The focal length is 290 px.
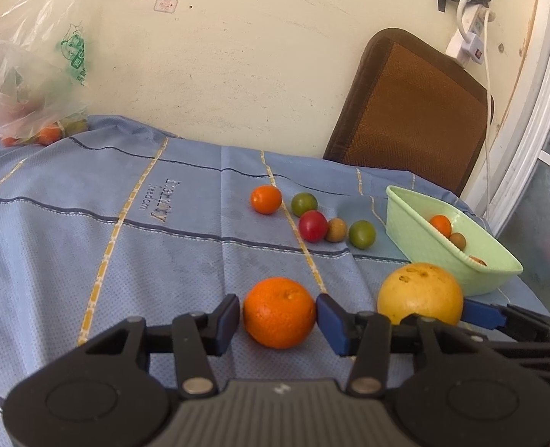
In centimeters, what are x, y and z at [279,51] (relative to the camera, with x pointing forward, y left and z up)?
(38.2, -0.5, 26.5)

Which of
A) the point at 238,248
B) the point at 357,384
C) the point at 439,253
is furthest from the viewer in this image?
the point at 439,253

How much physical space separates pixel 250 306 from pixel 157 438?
98mm

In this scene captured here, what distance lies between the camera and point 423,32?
378 millimetres

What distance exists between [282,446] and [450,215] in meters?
0.442

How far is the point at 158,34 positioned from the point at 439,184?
2.023ft

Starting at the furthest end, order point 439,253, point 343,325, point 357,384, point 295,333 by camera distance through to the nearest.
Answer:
point 439,253 → point 295,333 → point 343,325 → point 357,384

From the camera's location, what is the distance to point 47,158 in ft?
0.801

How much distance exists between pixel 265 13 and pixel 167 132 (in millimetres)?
242

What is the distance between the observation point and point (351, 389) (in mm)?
57

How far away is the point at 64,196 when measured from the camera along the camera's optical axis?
0.200 m

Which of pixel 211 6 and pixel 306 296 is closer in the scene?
pixel 306 296

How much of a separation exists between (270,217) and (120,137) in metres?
0.265

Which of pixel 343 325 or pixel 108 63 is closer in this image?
pixel 343 325

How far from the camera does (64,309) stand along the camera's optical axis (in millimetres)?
119

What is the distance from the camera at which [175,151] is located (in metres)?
0.384

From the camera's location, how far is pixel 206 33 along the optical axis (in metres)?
0.346

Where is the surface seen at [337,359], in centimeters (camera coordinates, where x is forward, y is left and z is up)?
(15.3, -3.7, -8.1)

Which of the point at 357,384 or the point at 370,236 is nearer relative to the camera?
the point at 357,384

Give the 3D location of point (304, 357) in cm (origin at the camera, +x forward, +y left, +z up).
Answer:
(14.9, -1.7, -7.6)

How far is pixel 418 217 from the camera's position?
26.6 centimetres

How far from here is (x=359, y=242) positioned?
0.893 feet

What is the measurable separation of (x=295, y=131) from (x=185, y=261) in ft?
1.117
